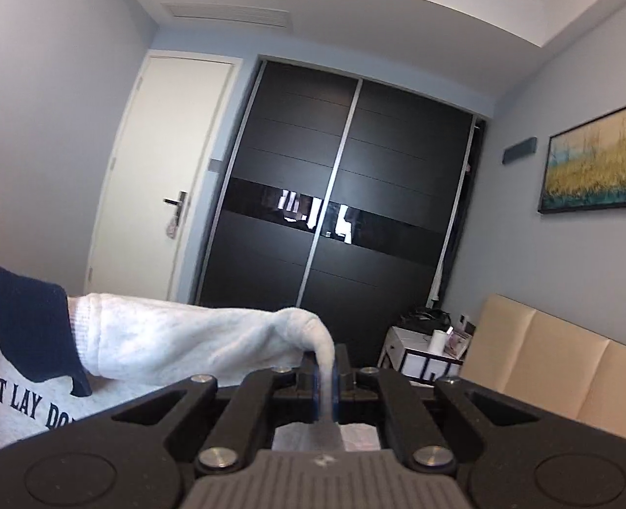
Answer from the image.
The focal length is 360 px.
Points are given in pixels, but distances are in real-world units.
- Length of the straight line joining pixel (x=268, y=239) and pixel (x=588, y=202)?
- Approximately 2.04 meters.
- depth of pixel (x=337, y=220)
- Somewhere near 2.60 meters.
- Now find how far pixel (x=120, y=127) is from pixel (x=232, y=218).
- Approximately 1.25 meters.
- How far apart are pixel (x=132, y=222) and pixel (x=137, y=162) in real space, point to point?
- roughly 0.47 meters
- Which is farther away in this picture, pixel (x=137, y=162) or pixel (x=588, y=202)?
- Pixel (x=137, y=162) is farther.
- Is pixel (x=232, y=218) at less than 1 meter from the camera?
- no
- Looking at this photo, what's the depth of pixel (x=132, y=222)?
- Around 2.59 meters.
